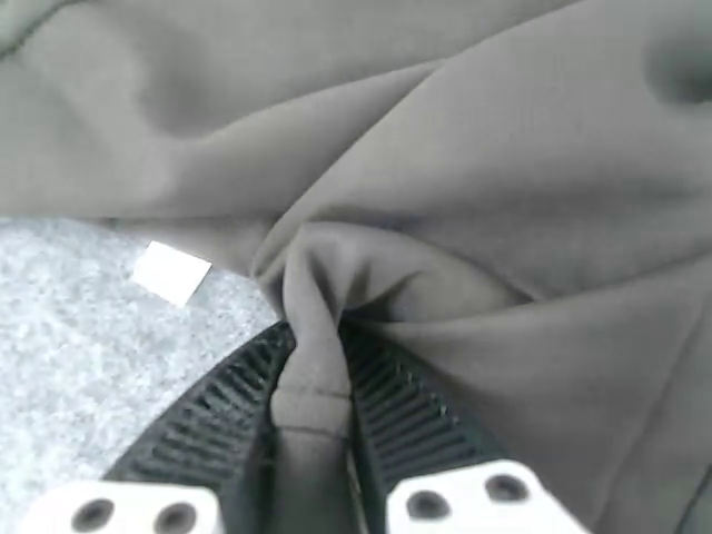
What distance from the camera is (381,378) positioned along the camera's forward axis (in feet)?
0.346

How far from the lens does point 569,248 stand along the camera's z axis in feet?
0.408

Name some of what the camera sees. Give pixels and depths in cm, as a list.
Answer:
- white tag [171,273]: 12.3 cm
- dark olive shirt [467,200]: 11.9 cm

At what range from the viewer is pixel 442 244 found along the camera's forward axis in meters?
0.124

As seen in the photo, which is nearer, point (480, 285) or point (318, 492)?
point (318, 492)

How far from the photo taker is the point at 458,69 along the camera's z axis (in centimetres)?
11.5

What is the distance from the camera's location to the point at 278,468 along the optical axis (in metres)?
0.096

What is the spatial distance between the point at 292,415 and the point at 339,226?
0.043 meters

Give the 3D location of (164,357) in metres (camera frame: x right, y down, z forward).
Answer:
(-0.046, 0.024, 0.126)

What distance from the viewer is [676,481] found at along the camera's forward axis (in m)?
0.133

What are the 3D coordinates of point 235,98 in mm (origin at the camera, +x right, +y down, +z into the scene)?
(-27, -37, 117)

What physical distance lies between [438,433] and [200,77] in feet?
0.301

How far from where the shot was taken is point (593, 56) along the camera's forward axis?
0.114 m

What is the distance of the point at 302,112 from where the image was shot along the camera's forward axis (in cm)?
11.5

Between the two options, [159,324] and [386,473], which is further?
[159,324]

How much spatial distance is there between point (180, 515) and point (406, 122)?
8.9cm

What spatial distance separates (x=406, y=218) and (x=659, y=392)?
0.078 meters
